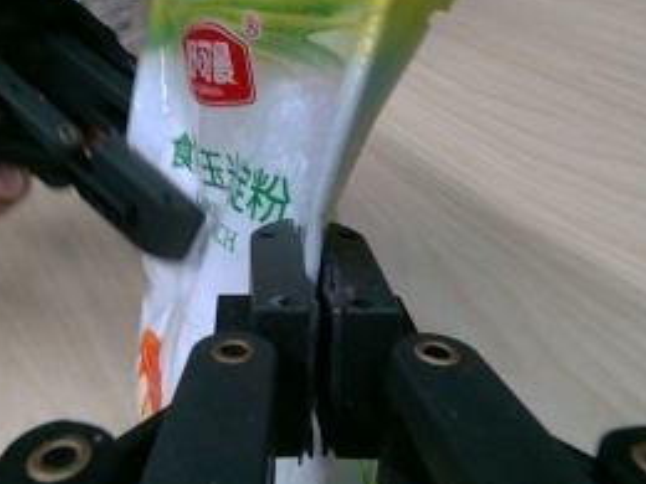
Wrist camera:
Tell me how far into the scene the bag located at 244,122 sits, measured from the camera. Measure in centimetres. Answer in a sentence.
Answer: The bag located at 244,122 appears at a camera distance of 12.4 cm.
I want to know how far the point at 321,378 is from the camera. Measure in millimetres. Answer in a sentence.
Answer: In camera coordinates, the point at 321,378 has a depth of 81 mm.
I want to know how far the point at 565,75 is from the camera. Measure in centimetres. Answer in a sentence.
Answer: In camera coordinates, the point at 565,75 has a depth of 33.6 cm.
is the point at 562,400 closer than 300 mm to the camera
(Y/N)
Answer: Y
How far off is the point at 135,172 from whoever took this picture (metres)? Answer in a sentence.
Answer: The point at 135,172 lies at roughly 0.150 m from the camera.
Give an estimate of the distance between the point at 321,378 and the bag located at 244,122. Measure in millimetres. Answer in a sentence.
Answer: The vector from the point at 321,378 to the bag located at 244,122 has a length of 67 mm.
